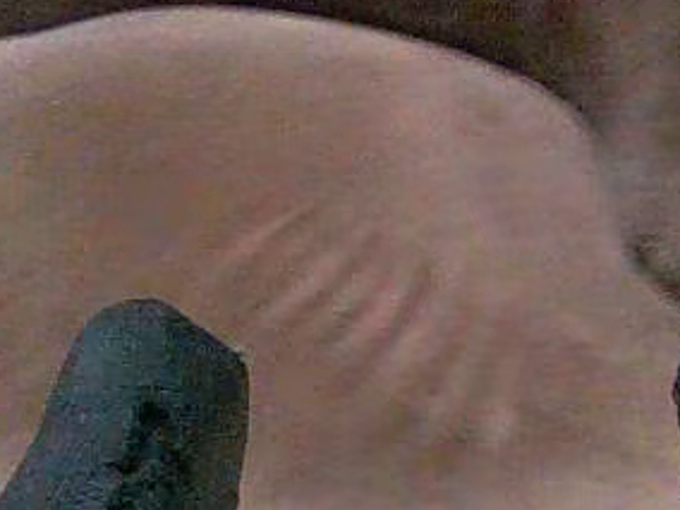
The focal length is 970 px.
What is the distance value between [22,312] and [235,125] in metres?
0.190

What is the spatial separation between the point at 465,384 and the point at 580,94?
0.902ft

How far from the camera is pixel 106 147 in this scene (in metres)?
0.601

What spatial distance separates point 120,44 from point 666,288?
46.7 centimetres

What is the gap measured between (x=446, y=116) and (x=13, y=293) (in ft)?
0.985

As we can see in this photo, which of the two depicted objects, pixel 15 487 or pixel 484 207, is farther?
pixel 484 207

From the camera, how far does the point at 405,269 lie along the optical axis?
50.6cm

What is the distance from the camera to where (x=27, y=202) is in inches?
22.09

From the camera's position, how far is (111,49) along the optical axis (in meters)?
0.759

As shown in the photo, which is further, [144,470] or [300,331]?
[300,331]

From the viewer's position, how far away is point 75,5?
0.862 meters

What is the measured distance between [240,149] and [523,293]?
19.9 cm

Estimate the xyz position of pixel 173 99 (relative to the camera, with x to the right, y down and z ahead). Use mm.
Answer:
(-109, -102, 658)

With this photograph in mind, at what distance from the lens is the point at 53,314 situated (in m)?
0.494

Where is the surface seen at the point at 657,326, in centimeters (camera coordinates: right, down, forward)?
(16.4, 3.8, 49.6)

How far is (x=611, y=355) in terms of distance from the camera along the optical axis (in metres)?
0.474

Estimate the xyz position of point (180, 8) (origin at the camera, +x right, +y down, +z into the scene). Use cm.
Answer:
(-13.7, -21.3, 86.3)

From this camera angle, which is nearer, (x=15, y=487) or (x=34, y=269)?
(x=15, y=487)

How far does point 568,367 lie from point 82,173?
0.300 metres

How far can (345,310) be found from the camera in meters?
0.482

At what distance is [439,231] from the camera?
53.5 cm
